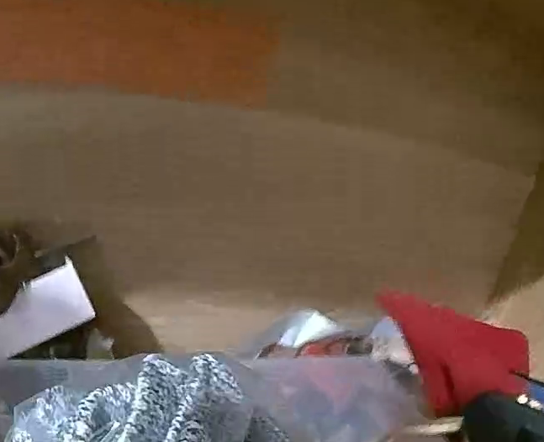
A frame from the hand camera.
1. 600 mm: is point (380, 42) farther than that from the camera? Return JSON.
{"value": false}
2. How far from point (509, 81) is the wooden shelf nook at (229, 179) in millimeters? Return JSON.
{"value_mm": 273}
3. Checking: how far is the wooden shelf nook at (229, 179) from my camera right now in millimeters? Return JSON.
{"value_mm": 350}
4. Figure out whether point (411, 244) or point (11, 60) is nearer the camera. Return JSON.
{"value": "point (11, 60)"}
